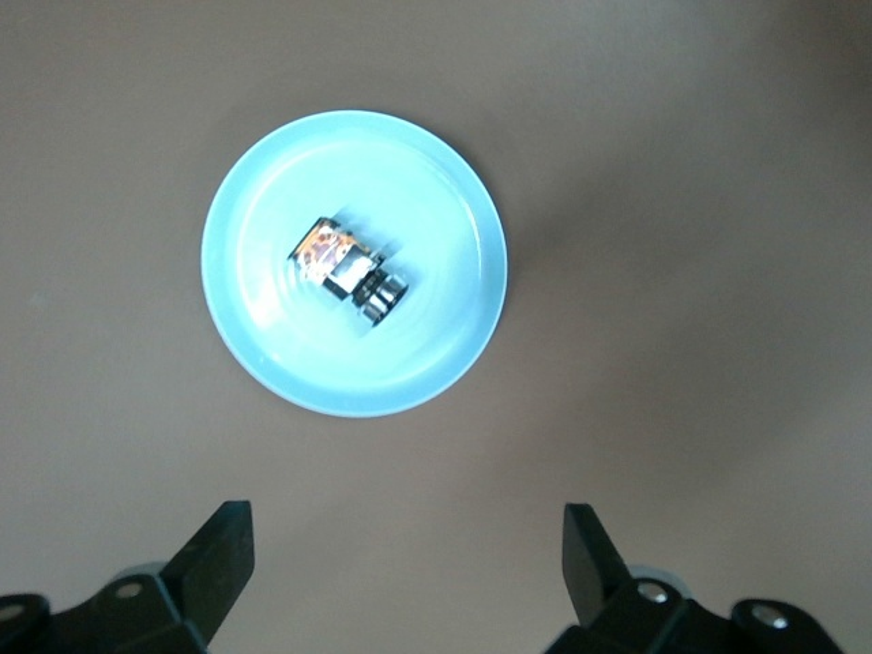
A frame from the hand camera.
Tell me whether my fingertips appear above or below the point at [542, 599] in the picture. Above.
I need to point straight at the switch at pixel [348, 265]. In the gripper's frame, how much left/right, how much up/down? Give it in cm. Left 4.4 centimetres, up 8.9 centimetres.
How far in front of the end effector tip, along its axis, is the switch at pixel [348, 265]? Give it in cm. 15.4 centimetres.
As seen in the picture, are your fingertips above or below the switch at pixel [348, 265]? Below.
